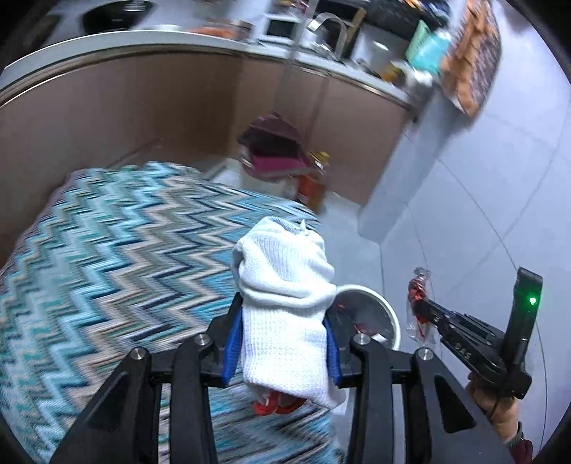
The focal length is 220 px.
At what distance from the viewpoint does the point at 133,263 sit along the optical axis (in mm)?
249

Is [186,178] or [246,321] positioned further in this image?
[186,178]

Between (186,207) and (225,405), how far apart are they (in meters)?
0.30

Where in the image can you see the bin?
(371,303)

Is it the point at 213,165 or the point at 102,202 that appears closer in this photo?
the point at 102,202

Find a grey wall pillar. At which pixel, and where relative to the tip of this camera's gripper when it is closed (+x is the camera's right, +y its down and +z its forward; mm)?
[403, 178], offset (577, -328, 771)

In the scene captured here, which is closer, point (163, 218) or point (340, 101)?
point (163, 218)

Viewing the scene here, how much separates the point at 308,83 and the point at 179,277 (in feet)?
3.49

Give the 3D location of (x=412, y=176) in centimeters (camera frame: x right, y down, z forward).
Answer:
(61.4, -30.3, 87.6)

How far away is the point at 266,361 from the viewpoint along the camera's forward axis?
0.264 ft

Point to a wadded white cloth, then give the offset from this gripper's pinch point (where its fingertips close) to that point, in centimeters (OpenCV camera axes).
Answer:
[282,286], offset (0.0, -1.5, -3.8)

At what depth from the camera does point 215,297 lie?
25.3cm

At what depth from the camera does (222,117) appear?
99.2cm

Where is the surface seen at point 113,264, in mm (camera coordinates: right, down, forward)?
(-234, 33, 236)

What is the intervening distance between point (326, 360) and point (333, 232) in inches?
43.52

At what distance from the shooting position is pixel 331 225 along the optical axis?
1191 millimetres

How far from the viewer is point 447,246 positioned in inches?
23.13

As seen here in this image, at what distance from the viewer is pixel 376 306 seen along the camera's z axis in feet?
1.91

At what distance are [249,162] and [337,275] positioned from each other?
0.63 m

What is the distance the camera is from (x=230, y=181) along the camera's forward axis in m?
1.25
